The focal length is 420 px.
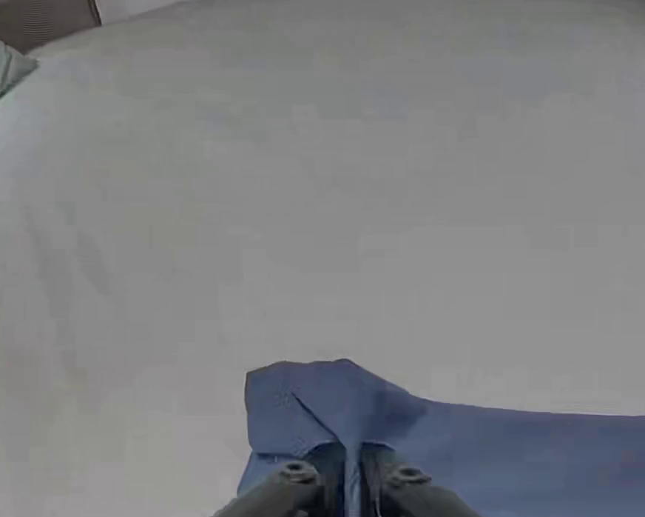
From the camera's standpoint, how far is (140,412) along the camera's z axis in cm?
16.8

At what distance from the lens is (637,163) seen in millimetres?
252

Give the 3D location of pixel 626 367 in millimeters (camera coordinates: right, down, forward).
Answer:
(136, 49, 152)

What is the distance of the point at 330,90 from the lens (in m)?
0.358

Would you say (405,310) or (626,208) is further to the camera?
(626,208)

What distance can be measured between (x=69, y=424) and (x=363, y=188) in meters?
0.207

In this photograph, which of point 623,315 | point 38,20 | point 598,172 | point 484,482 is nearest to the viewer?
point 484,482

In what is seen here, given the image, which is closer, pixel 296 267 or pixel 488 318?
pixel 488 318

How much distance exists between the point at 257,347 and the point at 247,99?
0.258 metres

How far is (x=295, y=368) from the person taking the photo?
0.172 metres

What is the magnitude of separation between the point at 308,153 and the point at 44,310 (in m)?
0.199

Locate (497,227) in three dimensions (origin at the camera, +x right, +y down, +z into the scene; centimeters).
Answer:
(9.7, -1.8, 22.0)

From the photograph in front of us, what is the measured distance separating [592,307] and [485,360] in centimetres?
6.6

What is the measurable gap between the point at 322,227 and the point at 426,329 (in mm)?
86

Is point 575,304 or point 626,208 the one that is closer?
point 575,304

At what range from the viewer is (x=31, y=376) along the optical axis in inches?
7.29

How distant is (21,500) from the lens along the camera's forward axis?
0.140 metres

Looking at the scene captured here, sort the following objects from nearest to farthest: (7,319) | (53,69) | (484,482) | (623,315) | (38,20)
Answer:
(484,482)
(623,315)
(7,319)
(53,69)
(38,20)

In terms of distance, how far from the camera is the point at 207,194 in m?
0.269

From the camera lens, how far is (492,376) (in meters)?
0.161

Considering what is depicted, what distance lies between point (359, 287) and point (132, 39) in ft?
2.184

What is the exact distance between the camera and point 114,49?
23.43 inches

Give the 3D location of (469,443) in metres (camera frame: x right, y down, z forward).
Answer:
(0.053, 0.068, 0.138)
